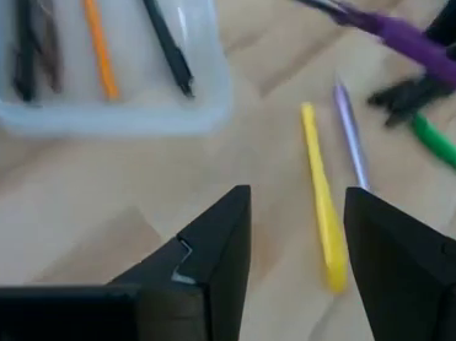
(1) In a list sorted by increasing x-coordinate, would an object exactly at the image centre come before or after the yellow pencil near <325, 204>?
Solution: Before.
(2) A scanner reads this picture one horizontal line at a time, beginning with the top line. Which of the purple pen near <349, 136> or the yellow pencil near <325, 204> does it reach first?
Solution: The purple pen.
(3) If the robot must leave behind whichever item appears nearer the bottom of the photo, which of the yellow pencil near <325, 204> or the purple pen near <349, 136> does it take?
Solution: The purple pen.
